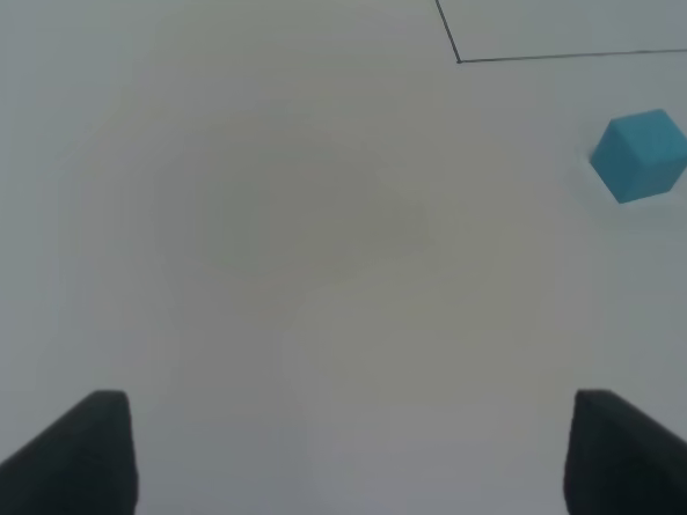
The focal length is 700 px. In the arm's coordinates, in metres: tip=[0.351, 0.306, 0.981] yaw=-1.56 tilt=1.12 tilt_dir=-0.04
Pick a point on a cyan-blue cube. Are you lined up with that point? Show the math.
Cyan-blue cube: at (642, 155)
Spot straight below the gripper: below the image
Error right in the image ≈ 0.201 m
Error up in the image ≈ 0.266 m
Image right, in the arm's axes = (cos(yaw), sin(yaw)) = (cos(-1.56), sin(-1.56)) = (0.011, -1.000)
Image up, in the arm's axes = (-sin(yaw), cos(yaw)) = (1.000, 0.011)
Move = error right · image right + error up · image up = 0.201 · (0.011, -1.000) + 0.266 · (1.000, 0.011) = (0.268, -0.198) m
New position = tip + move = (0.351, 0.306) + (0.268, -0.198) = (0.619, 0.108) m
Length of the move = √(0.268² + (-0.198)²) = 0.333 m
Lined up (within 0.02 m)? 0.333 ≥ 0.02, so no
